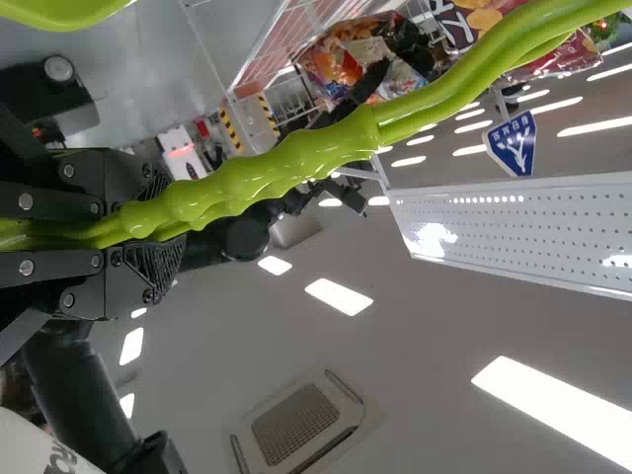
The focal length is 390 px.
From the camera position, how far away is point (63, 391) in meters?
0.460

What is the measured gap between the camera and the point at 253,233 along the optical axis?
1.809 ft

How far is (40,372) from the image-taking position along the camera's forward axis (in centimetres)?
46.1

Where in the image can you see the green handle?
[258, 189]

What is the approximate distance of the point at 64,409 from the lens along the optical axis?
0.457m

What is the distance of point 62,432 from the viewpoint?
45.5cm
